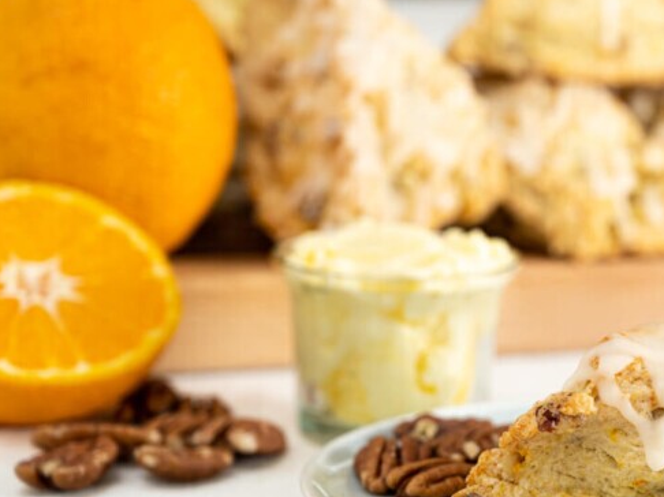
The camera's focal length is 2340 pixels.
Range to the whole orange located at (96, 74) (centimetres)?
That's 70.1 centimetres.
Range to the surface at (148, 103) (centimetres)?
That's 70.6 centimetres.
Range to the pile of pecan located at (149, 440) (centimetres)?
That's 61.1 centimetres.
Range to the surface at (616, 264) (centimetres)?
That's 78.7 centimetres.
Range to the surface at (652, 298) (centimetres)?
That's 78.7 centimetres.
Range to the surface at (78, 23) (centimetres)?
That's 70.3 centimetres.
